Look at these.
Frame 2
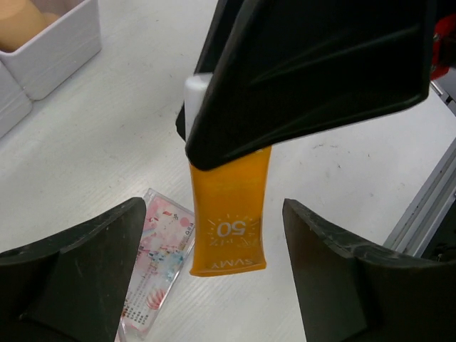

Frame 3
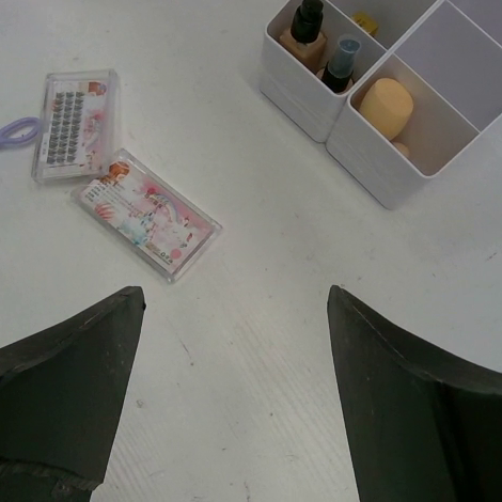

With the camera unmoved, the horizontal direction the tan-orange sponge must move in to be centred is left.
